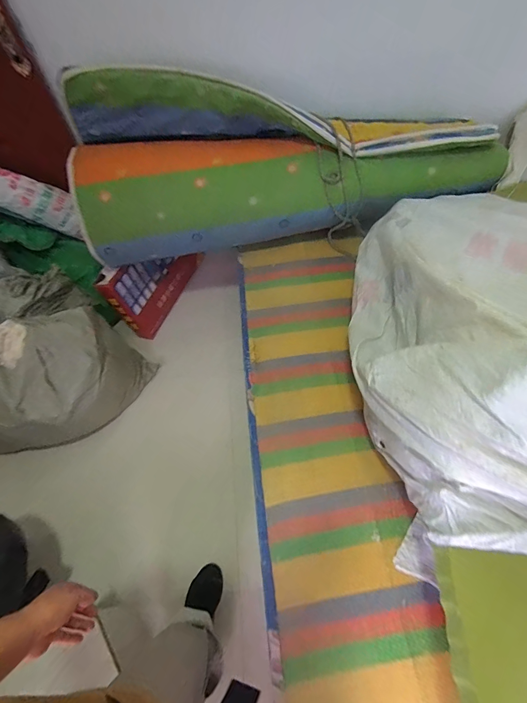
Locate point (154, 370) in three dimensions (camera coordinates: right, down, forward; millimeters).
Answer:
(-481, 85, 1529)

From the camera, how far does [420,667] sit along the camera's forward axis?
712 millimetres

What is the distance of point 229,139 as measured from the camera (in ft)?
4.082

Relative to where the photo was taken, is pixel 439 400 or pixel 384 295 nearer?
pixel 439 400

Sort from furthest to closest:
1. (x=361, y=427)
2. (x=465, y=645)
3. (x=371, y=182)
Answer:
(x=371, y=182)
(x=361, y=427)
(x=465, y=645)

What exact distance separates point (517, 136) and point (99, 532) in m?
2.184

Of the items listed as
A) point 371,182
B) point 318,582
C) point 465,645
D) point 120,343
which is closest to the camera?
point 465,645

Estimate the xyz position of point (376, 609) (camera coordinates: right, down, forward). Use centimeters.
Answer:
(25.1, 57.2, 77.2)

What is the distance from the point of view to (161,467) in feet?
4.496

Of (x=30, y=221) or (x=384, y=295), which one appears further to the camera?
(x=30, y=221)

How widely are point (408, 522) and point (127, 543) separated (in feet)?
3.172

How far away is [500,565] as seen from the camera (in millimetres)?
598

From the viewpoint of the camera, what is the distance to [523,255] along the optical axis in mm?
820

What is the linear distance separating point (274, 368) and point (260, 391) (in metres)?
0.095

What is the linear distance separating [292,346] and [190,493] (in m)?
0.680

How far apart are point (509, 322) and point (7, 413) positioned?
1400 mm

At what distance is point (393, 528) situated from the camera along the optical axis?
0.842 metres

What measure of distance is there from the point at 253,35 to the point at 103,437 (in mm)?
1925

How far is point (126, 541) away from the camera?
1242mm

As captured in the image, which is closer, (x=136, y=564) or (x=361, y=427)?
(x=361, y=427)

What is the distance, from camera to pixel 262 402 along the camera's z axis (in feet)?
3.435

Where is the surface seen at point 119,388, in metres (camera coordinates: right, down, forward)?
(-0.551, 0.143, 1.325)

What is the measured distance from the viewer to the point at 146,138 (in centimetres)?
118.0
